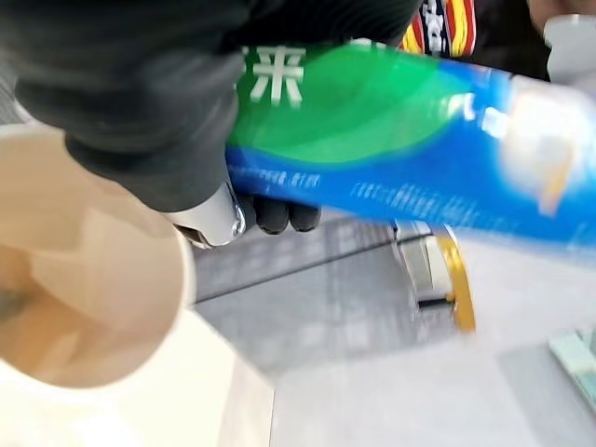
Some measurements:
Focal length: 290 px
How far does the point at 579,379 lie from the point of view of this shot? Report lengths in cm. 29.1 cm
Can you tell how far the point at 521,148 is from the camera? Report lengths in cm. 7.4 cm
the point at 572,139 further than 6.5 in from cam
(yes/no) no
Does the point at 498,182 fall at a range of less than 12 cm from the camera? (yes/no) yes
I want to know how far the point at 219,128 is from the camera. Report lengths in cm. 6.8 cm
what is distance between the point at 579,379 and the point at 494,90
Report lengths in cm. 37.4 cm
